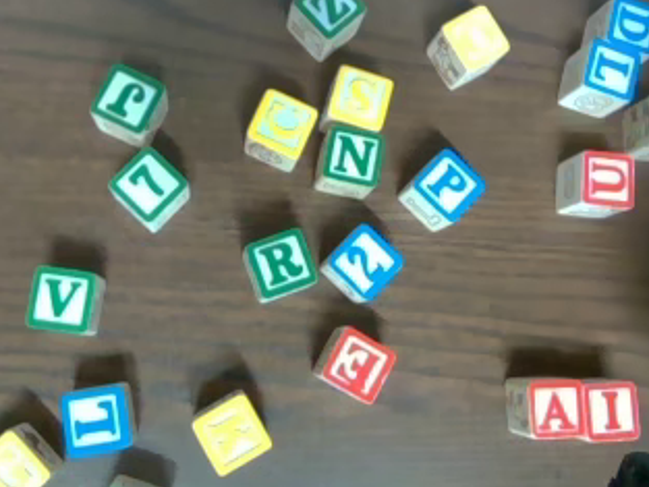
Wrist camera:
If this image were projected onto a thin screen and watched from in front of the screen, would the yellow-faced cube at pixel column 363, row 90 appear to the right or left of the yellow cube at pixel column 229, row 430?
right
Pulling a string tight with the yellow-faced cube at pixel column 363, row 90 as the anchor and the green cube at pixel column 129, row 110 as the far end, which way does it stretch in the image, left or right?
left
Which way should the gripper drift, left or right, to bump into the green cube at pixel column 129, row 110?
left
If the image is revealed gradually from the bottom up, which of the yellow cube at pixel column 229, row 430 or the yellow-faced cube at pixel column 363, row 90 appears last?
the yellow-faced cube
